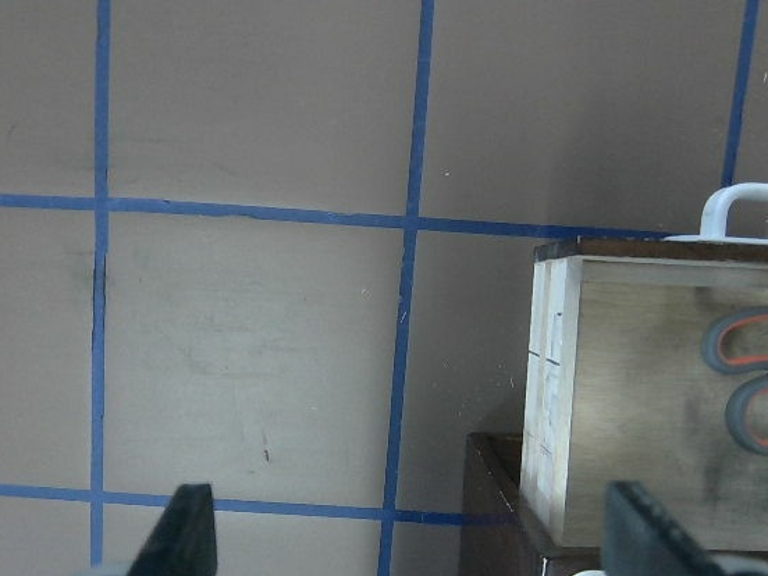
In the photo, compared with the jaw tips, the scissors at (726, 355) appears higher.
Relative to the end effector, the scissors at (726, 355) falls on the right.
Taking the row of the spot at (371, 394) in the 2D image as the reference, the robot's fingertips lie below it.
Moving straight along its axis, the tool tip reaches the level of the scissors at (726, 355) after 24 cm.
